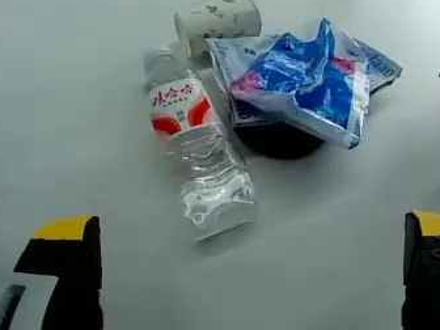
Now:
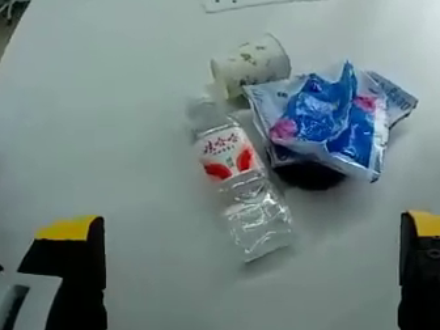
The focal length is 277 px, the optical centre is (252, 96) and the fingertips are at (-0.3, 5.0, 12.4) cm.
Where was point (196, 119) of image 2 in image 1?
[151, 72]
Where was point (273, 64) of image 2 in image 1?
[241, 20]
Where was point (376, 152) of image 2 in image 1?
[355, 115]
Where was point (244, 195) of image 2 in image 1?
[194, 155]
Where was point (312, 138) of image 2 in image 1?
[279, 91]
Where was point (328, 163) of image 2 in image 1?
[298, 123]
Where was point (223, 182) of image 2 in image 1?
[171, 138]
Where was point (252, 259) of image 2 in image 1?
[209, 235]
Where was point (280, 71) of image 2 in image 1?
[250, 28]
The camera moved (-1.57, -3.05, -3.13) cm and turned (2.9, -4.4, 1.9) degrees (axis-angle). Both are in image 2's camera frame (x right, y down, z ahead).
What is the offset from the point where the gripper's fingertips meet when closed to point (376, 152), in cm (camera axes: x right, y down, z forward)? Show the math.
In image 1: (355, 115)
Lens distortion: too large to triangulate
Estimated depth ≈ 24.2 cm
Right of the camera ≈ 11.8 cm
Down from the camera ≈ 5.3 cm
From the fingertips = (right, down, depth) - fingertips = (11.8, 5.3, 24.2) - (-0.3, 5.0, 12.4) = (12.1, 0.3, 11.8) cm
Is that point where the fingertips would close? no
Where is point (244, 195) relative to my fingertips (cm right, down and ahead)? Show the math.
In image 1: (194, 155)
Lens distortion: too large to triangulate
Estimated depth ≈ 21.3 cm
Right of the camera ≈ -0.7 cm
Down from the camera ≈ 8.0 cm
From the fingertips = (right, down, depth) - fingertips = (-0.7, 8.0, 21.3) - (-0.3, 5.0, 12.4) = (-0.4, 3.0, 8.9) cm
Is that point where the fingertips would close? no
